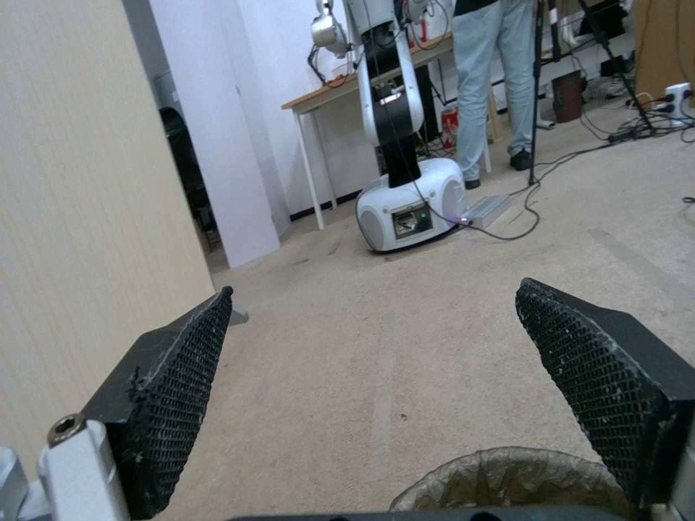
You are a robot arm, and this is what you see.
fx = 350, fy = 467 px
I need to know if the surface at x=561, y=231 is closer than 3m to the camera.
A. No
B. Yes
B.

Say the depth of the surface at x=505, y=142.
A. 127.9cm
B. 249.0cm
B.

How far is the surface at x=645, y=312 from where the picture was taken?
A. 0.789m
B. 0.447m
A.

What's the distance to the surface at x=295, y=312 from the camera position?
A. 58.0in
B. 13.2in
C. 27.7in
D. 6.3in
A.

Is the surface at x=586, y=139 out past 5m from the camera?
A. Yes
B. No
B.

